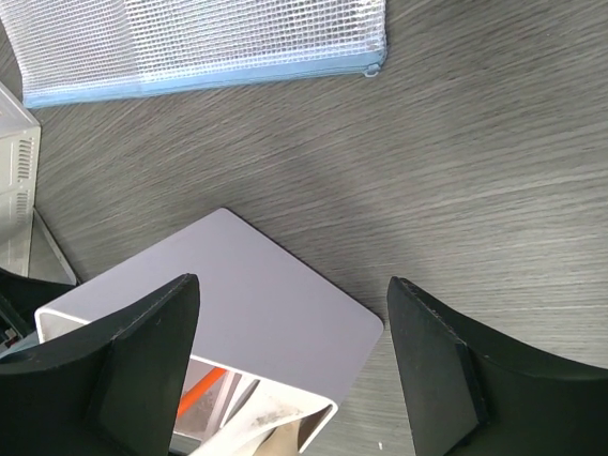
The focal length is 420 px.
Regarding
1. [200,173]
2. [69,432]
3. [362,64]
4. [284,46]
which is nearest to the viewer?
[69,432]

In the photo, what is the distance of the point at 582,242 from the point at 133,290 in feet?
0.71

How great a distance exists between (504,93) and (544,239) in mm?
70

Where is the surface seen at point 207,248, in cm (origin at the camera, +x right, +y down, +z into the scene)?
(-6.0, 1.3, 25.9)

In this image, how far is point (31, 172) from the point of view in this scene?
0.42 meters

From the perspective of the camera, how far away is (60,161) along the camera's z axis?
0.39m

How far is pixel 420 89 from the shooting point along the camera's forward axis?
19.4cm

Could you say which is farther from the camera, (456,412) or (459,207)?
(459,207)

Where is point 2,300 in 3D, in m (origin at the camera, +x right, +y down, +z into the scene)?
(-0.296, 0.071, 0.404)

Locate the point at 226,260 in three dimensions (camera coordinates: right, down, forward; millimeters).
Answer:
(-48, 20, 257)

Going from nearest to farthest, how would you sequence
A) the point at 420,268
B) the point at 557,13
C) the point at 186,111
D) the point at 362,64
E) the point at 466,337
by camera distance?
the point at 466,337 < the point at 557,13 < the point at 362,64 < the point at 420,268 < the point at 186,111

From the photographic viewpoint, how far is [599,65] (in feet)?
0.51

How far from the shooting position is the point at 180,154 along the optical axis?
11.77 inches

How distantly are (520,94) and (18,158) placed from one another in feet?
1.38

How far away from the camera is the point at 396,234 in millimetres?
235

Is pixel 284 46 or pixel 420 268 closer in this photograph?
pixel 284 46

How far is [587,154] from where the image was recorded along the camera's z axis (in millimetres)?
171

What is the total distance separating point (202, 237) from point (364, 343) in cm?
11.9

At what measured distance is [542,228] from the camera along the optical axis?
193mm

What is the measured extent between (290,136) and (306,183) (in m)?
0.03

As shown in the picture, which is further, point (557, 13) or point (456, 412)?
point (557, 13)

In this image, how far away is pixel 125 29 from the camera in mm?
266
